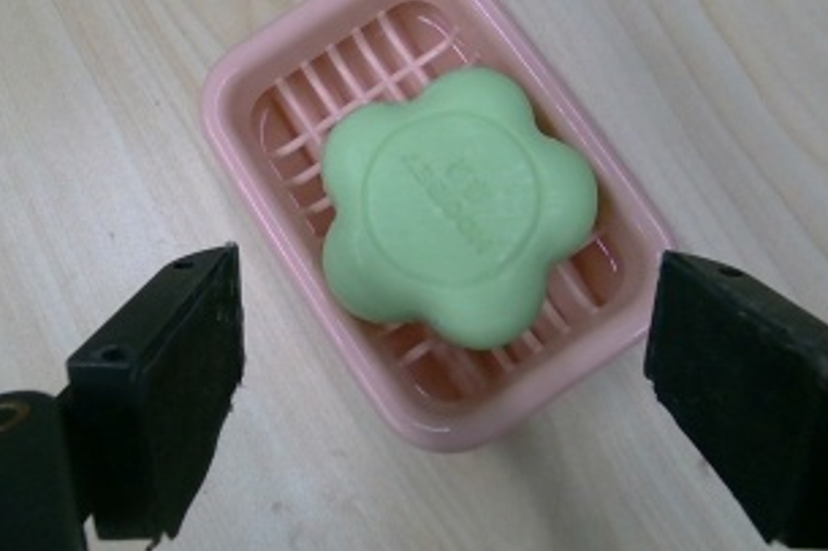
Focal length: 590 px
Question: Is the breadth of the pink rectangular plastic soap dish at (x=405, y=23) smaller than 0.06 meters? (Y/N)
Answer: N

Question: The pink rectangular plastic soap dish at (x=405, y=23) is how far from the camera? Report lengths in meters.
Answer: Approximately 0.171 meters

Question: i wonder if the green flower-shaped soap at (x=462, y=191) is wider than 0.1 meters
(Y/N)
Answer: N

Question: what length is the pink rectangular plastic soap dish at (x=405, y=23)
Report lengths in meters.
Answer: Approximately 0.119 meters

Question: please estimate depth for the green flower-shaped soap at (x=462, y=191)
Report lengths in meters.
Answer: Approximately 0.128 meters

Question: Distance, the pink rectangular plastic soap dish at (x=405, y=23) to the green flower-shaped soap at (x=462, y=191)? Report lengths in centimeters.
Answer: Approximately 6.9 centimeters

